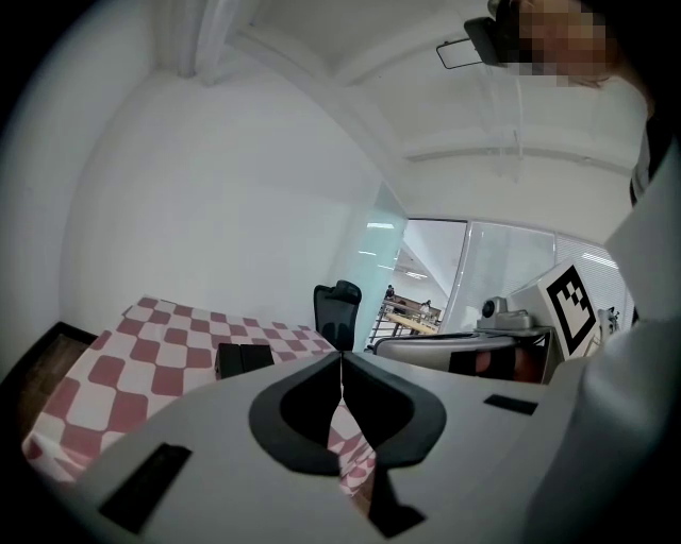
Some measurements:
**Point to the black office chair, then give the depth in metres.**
(337, 310), 1.33 metres

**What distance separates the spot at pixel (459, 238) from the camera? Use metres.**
about 2.16 metres

